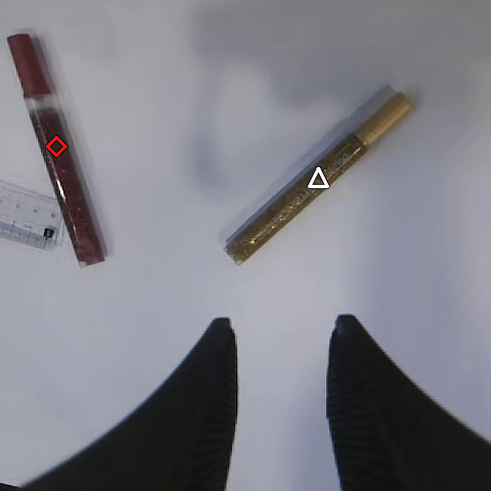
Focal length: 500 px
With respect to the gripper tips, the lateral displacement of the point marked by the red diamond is 121 mm to the left.
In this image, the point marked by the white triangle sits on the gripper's right.
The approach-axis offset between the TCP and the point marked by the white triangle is 162 mm.
